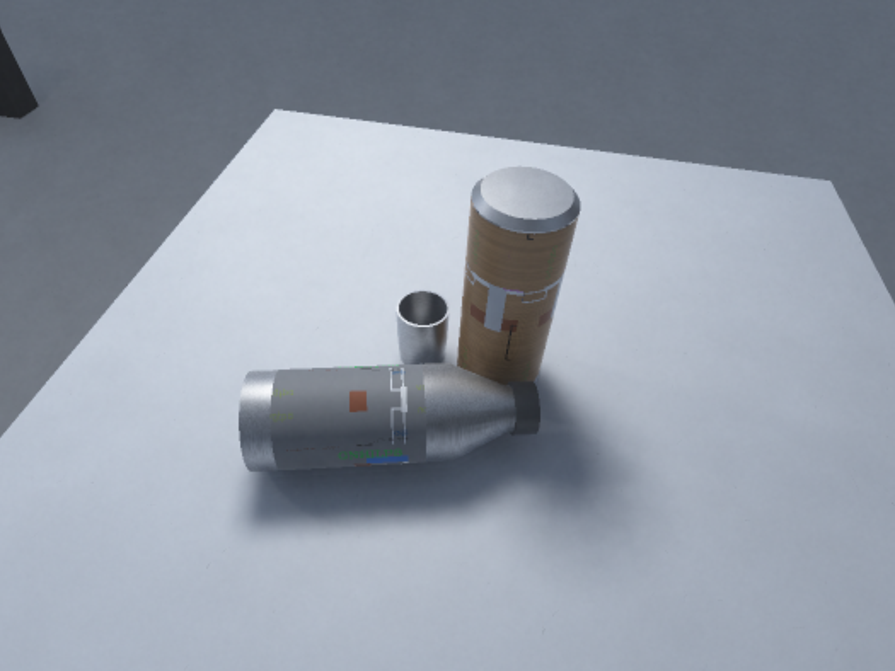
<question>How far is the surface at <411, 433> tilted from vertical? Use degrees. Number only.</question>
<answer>32</answer>
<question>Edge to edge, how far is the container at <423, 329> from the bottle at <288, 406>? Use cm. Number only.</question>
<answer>2.4</answer>
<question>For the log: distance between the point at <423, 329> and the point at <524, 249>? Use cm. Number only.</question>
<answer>9.5</answer>
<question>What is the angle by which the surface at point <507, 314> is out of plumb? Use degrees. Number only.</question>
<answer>0</answer>
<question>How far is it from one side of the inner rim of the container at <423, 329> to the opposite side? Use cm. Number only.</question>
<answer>3.0</answer>
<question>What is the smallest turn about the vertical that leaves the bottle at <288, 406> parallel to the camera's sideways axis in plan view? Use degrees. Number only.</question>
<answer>5</answer>
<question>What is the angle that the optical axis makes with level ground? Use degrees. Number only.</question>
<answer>47</answer>
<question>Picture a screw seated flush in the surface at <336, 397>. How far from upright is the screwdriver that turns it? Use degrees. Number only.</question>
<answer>14</answer>
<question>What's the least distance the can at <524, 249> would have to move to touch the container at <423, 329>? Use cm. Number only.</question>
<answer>0.8</answer>
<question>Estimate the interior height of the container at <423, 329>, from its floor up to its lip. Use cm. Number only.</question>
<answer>3.9</answer>
